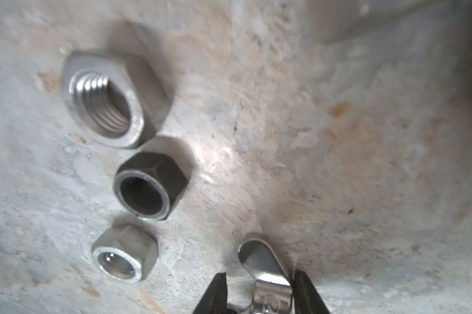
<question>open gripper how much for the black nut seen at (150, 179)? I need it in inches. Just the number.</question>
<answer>0.8</answer>
